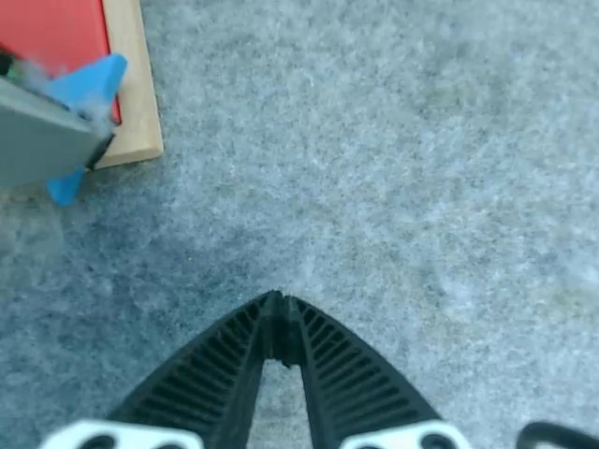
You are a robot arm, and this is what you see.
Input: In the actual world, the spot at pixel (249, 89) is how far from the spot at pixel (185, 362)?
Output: 0.094 metres
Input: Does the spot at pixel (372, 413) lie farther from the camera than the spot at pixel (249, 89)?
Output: no
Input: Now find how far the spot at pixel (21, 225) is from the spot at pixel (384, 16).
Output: 0.142 metres
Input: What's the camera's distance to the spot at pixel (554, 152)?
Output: 0.146 metres
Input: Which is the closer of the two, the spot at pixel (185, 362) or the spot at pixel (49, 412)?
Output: the spot at pixel (185, 362)
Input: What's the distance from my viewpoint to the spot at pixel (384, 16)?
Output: 0.151 metres
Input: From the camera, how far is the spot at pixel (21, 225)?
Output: 0.138 metres
